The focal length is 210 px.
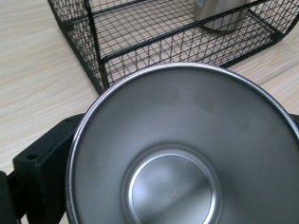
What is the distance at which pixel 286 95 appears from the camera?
27.6 centimetres

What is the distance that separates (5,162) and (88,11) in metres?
0.183

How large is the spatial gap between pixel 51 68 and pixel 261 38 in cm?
33.7

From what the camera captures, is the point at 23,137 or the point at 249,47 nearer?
the point at 23,137

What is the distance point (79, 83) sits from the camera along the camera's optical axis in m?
0.284

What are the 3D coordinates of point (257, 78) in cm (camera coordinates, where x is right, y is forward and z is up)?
(16.1, 29.3, 5.0)

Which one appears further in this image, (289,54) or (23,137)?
(289,54)

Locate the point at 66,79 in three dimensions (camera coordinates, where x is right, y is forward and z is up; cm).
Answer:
(-11.1, 28.7, 4.4)

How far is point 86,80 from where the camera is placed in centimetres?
28.7

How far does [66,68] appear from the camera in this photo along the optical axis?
298mm

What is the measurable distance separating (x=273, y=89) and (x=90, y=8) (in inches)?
10.30

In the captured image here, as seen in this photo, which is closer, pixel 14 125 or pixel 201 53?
pixel 14 125

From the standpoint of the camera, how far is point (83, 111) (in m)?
0.261

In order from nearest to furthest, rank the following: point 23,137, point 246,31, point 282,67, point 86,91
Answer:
point 23,137 → point 86,91 → point 282,67 → point 246,31

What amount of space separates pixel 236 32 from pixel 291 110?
0.538 feet

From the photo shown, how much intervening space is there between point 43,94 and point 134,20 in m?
0.191

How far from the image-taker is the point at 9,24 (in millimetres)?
346

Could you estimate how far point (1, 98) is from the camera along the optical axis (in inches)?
10.68

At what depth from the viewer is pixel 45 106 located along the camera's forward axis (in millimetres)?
265

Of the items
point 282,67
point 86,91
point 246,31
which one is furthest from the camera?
point 246,31

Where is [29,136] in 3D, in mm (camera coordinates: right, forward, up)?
(-133, 243, -27)

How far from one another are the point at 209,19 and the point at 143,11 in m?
0.196

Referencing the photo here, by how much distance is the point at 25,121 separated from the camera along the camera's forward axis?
0.254 metres
